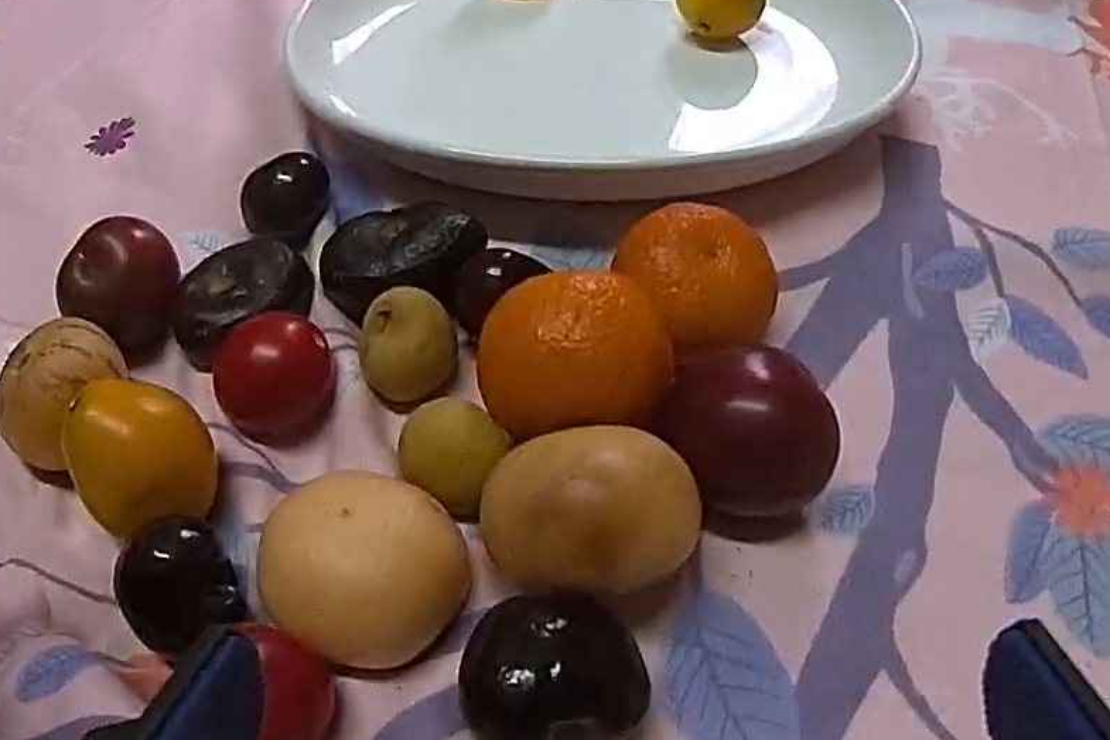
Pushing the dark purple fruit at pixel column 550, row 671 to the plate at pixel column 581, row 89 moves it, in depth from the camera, farther
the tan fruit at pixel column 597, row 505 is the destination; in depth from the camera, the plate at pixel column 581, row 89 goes closer
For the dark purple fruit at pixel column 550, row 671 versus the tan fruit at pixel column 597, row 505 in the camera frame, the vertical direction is down.
